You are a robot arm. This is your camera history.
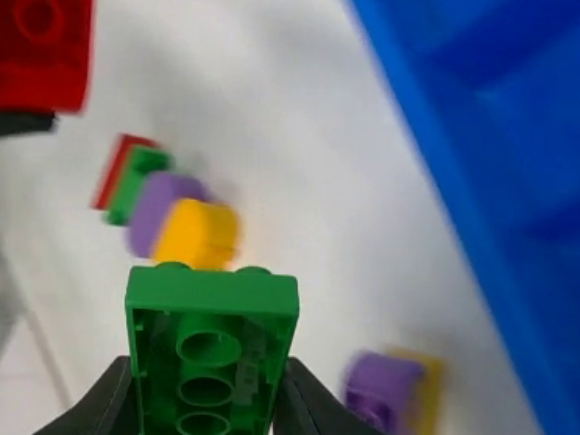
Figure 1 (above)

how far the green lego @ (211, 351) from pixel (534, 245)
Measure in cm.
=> about 16.1 centimeters
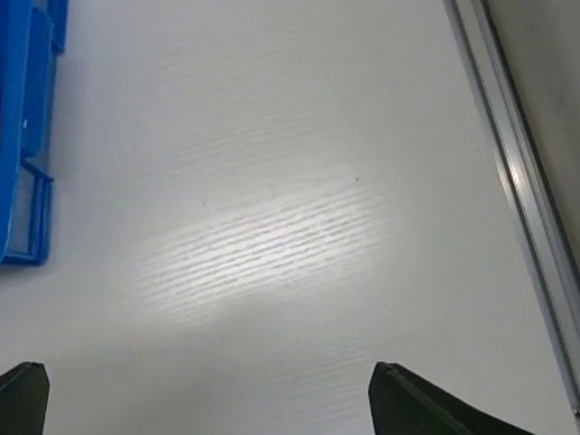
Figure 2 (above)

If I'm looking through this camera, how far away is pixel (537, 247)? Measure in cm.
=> about 39.9 centimeters
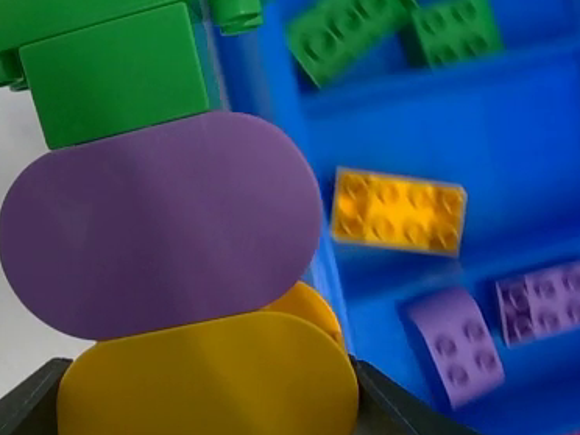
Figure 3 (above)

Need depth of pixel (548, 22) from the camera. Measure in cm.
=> about 33.8 centimeters
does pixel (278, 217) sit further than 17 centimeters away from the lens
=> nope
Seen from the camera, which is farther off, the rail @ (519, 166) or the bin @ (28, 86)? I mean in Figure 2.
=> the rail
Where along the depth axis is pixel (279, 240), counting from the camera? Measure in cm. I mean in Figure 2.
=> about 38.2 centimeters
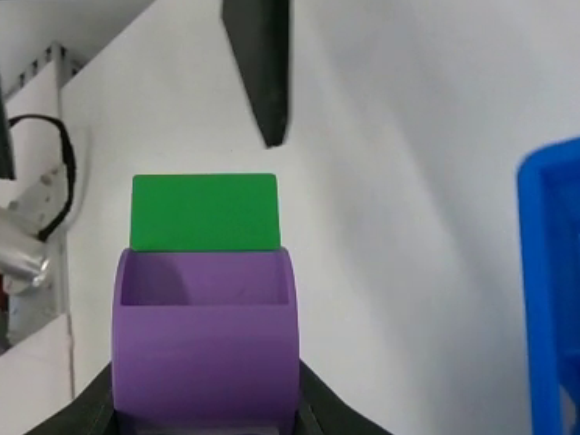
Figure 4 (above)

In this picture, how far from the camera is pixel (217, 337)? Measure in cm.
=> about 10.2 centimeters
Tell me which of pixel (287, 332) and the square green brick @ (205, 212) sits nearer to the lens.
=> pixel (287, 332)
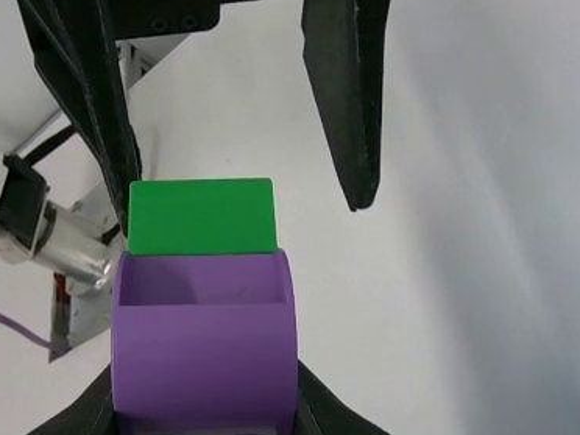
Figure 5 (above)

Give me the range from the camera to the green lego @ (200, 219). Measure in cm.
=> about 13.1 centimeters
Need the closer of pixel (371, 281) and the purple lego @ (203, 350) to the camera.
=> the purple lego @ (203, 350)
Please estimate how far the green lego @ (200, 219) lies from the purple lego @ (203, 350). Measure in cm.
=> about 3.7 centimeters
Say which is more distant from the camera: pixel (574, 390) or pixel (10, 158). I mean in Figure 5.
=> pixel (10, 158)
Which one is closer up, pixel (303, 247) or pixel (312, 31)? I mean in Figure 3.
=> pixel (303, 247)
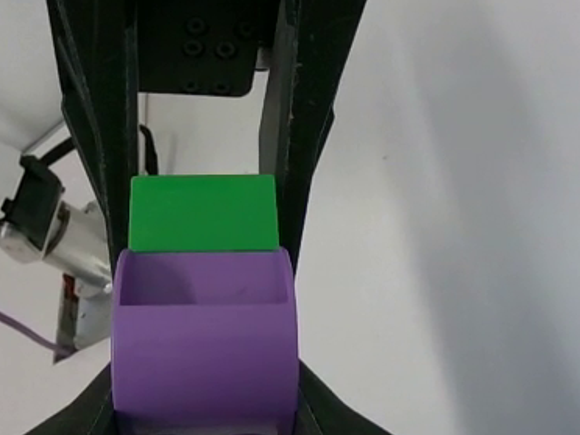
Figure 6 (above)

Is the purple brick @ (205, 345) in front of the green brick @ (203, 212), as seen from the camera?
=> yep
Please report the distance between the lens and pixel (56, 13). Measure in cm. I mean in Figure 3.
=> about 10.7 centimeters
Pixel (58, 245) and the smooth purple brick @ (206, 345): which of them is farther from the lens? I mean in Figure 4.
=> pixel (58, 245)
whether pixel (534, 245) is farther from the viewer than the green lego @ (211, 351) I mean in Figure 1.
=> yep
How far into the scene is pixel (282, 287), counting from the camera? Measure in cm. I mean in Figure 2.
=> about 37.9 centimeters
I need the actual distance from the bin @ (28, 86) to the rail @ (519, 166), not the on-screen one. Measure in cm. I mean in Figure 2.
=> about 29.5 centimeters
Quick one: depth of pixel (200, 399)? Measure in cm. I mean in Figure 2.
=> about 36.6 centimeters
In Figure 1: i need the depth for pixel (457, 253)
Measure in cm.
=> about 30.6 centimeters
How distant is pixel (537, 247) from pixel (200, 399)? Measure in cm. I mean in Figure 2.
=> about 22.9 centimeters
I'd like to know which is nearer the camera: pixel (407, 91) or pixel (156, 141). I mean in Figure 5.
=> pixel (407, 91)
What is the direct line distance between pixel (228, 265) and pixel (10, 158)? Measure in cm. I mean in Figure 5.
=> about 48.7 centimeters
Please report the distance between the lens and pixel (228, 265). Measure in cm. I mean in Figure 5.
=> about 12.5 centimeters
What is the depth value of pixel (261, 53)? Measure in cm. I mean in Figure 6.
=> about 20.0 centimeters
